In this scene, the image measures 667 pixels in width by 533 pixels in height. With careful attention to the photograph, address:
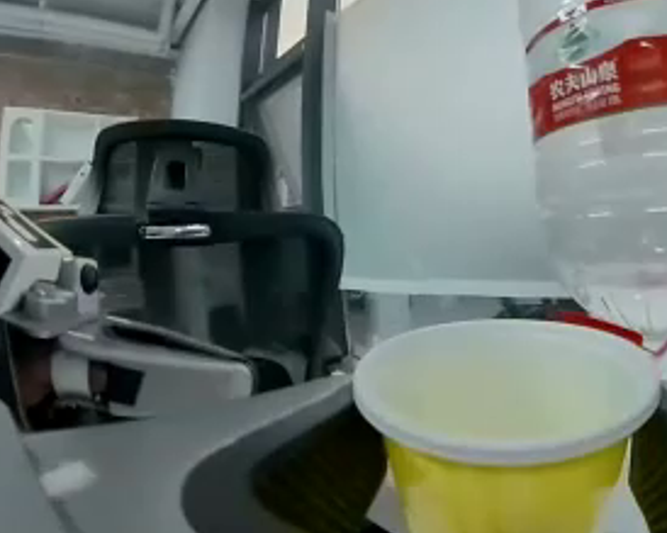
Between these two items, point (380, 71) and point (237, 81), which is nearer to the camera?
point (380, 71)

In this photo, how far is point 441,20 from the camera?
99.1cm

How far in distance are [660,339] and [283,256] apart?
52.9 centimetres

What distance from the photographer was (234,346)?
25.65 inches

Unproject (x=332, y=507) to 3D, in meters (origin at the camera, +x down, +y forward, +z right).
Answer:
(0.062, 0.094, -0.005)

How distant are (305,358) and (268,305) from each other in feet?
0.415

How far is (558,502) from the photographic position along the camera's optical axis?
7.4 cm

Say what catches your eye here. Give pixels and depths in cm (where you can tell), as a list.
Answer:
- big clear bottle [646,105]
- yellow paper cup [502,509]: 7.9 cm

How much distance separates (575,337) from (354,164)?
141.2 centimetres

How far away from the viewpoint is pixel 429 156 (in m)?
1.104

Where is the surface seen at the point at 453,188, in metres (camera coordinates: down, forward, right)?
(-0.229, 1.039, 0.343)

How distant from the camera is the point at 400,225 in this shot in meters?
1.263

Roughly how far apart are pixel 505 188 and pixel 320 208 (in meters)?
0.869

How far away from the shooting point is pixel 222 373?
21.5 centimetres

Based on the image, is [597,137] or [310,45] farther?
[310,45]

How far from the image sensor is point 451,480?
8.2 cm

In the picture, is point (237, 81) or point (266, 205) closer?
point (266, 205)

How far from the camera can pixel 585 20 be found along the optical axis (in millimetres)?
190
